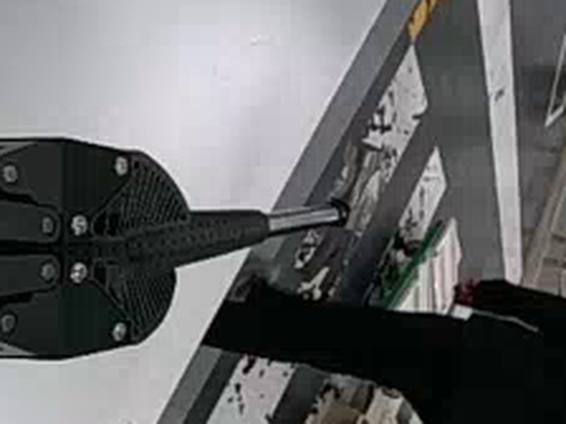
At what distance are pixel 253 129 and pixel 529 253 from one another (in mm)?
6873

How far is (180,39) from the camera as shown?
46.8cm

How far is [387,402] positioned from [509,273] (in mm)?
3714

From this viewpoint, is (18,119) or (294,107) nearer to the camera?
(18,119)

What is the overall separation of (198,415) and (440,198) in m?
2.15

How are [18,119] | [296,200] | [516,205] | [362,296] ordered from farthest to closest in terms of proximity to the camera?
1. [516,205]
2. [362,296]
3. [296,200]
4. [18,119]

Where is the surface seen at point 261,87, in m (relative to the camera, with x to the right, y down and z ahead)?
(-0.019, -0.124, 0.561)

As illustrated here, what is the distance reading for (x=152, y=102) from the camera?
45.8cm

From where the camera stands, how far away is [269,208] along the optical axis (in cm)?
60.9

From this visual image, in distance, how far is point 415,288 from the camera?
8.946 feet

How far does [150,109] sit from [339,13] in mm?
294

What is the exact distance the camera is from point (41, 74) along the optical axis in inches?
15.02

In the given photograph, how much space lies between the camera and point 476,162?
3853 millimetres

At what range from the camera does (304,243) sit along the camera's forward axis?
2.15m

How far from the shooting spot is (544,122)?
5.52 m

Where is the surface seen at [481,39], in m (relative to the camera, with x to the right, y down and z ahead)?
(1.238, -1.082, 3.347)

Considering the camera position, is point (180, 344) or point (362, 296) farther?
point (362, 296)

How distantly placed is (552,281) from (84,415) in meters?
8.01

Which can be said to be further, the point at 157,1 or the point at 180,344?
the point at 180,344

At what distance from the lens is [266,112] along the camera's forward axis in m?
0.58

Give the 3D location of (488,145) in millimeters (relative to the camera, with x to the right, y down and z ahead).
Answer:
(1569, -513, 4045)

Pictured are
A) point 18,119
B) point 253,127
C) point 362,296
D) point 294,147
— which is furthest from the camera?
point 362,296

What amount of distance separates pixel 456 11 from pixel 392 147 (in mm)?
918
